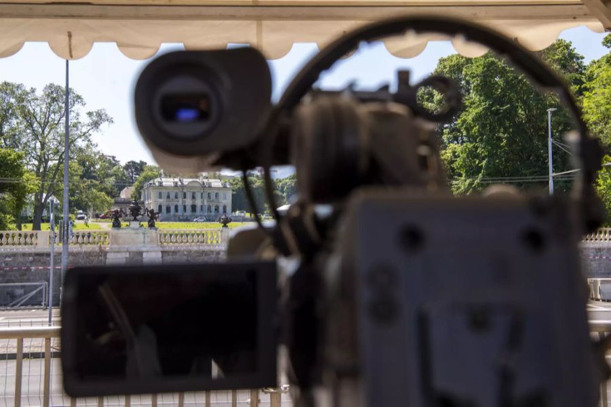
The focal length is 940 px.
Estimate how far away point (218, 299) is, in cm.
43.7
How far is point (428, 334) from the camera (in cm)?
42.7
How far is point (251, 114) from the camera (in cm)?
43.6
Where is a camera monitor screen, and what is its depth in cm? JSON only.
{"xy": [168, 329], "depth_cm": 43.8}
